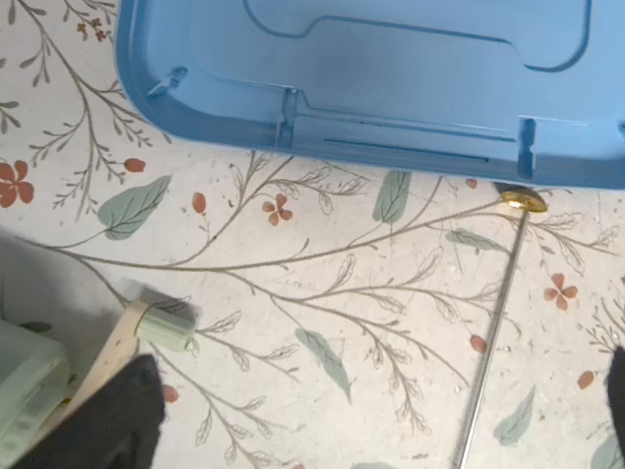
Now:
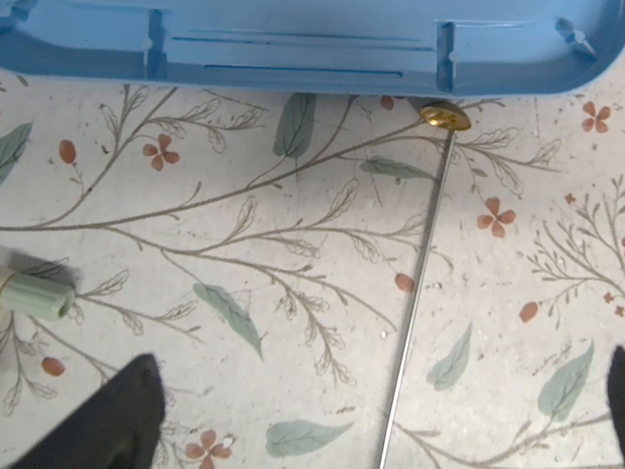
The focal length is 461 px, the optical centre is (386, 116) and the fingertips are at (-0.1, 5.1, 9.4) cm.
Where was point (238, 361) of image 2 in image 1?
[329, 402]
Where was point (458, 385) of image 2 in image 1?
[520, 442]
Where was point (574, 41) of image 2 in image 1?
out of view
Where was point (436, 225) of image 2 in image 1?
[508, 294]
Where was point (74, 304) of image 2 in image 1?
[192, 338]
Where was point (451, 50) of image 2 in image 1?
[532, 143]
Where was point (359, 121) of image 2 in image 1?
[447, 196]
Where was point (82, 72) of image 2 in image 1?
[221, 136]
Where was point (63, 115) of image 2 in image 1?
[198, 170]
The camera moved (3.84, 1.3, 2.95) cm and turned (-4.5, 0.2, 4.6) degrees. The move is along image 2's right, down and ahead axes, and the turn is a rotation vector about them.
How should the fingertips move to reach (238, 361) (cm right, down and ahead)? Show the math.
Match in image 1: (329, 402)
Lens distortion: small
Without the rotation = (329, 402) rotated by (4.5, -0.2, -4.6) degrees = (351, 358)
Disparity in x = 351 - 238 = 113 px
Pixels from centre = 351 - 386 = -35 px
Depth = (focal length · move right - pixels from centre · move ahead) / disparity = (461 · 3.84 - (-35) · 2.95) / 113 = (1770.24 - (-103.25)) / 113 = 1873.49 / 113 = 16.6 cm
Right of the camera ≈ -5.3 cm
Down from the camera ≈ 8.2 cm
From the fingertips = (right, down, depth) - fingertips = (-5.3, 8.2, 16.6) - (-0.1, 5.1, 9.4) = (-5.2, 3.1, 7.2) cm
Would the fingertips close on that exact spot? no
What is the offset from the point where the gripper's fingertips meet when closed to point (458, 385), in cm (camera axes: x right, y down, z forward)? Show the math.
Match in image 1: (520, 442)
Lens distortion: small
Without the rotation = (520, 442) rotated by (4.5, -0.2, -4.6) degrees = (535, 379)
Disparity in x = 535 - 458 = 77 px
Pixels from centre = 535 - 386 = 149 px
Depth = (focal length · move right - pixels from centre · move ahead) / disparity = (461 · 3.84 - 149 · 2.95) / 77 = (1770.24 - 439.55) / 77 = 1330.69 / 77 = 17.3 cm
Right of the camera ≈ 2.7 cm
Down from the camera ≈ 9.4 cm
From the fingertips = (right, down, depth) - fingertips = (2.7, 9.4, 17.3) - (-0.1, 5.1, 9.4) = (2.8, 4.3, 7.9) cm
Would the fingertips close on that exact spot? no
